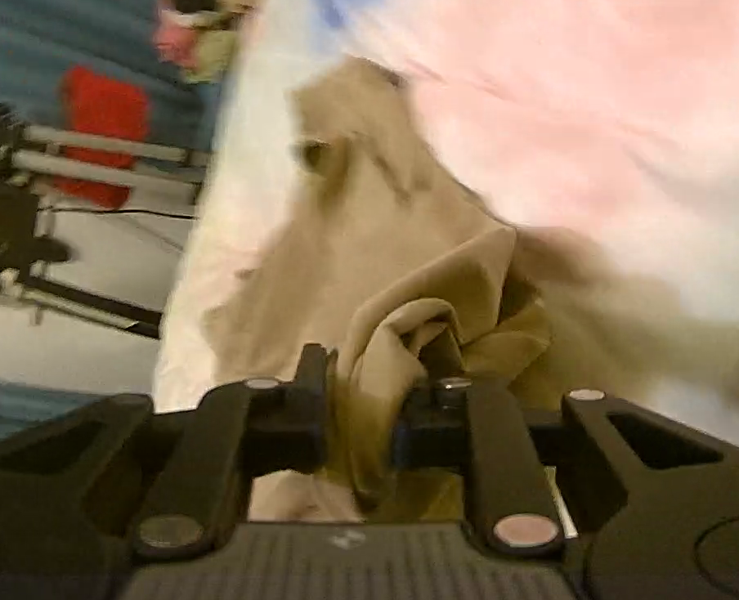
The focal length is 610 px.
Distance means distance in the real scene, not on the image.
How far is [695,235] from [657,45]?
81 mm

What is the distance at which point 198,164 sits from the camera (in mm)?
1350

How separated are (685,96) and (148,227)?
1764mm

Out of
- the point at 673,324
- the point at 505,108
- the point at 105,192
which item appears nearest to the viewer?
the point at 673,324

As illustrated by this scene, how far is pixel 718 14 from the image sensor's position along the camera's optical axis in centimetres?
18.6

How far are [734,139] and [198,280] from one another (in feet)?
1.968

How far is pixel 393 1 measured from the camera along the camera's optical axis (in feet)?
1.325

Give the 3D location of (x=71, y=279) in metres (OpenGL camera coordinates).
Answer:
(-0.955, 0.042, -1.794)

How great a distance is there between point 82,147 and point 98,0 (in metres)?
0.486

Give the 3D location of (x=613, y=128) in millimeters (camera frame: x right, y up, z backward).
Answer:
(104, 70, -235)

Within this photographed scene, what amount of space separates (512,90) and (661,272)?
133mm

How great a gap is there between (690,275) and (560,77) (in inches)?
4.65

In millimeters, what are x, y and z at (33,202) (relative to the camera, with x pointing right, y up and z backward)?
(-1038, 275, -1662)

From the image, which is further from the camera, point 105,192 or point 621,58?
point 105,192

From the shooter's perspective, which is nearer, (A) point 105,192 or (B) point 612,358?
(B) point 612,358

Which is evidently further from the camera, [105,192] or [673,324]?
[105,192]

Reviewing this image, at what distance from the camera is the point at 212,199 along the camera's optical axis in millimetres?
716

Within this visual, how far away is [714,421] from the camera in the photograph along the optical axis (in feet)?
0.611

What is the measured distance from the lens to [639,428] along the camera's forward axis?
0.082 meters

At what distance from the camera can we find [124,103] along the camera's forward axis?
124.2 cm

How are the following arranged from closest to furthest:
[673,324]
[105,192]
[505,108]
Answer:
[673,324] < [505,108] < [105,192]

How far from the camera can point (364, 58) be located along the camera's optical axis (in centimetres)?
43.3

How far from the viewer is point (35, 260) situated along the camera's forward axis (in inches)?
67.43
